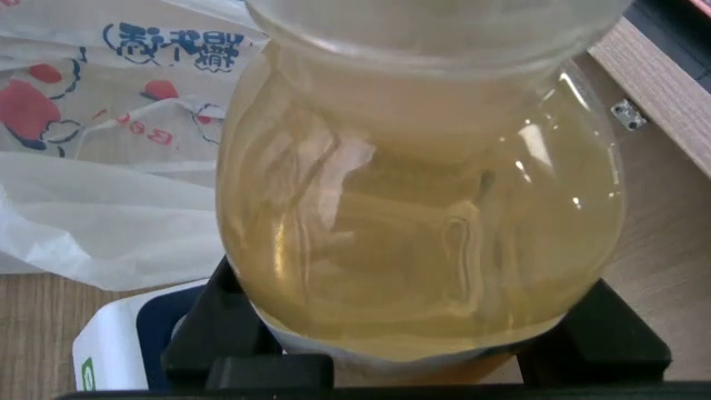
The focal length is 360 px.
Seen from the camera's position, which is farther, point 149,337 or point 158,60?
point 158,60

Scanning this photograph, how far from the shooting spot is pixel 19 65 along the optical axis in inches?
9.59

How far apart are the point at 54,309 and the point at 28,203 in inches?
2.25

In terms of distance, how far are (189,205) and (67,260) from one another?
9.7cm

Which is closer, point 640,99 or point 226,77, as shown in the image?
point 640,99

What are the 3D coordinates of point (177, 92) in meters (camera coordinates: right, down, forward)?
(-0.153, -0.091, 0.310)

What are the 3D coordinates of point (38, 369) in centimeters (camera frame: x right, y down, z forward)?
(-15.1, 8.1, 17.1)

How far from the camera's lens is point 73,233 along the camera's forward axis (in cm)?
17.7

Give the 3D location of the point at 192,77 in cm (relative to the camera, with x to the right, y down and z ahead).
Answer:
(-14.0, -10.4, 31.1)

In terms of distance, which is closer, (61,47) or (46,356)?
(46,356)

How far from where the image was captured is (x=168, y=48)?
293mm

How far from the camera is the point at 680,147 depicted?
21.3 cm

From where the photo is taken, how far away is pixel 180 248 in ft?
0.722

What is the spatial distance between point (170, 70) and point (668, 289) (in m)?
0.462

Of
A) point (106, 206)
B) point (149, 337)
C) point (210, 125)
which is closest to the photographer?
point (149, 337)

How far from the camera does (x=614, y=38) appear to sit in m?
0.241

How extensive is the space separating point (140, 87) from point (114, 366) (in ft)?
0.754

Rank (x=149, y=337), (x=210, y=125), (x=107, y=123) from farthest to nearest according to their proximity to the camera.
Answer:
1. (x=210, y=125)
2. (x=107, y=123)
3. (x=149, y=337)

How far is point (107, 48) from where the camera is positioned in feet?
0.896

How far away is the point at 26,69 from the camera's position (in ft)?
0.807

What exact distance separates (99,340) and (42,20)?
230mm

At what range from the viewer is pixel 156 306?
0.538 ft

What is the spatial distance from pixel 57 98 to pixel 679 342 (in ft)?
1.713
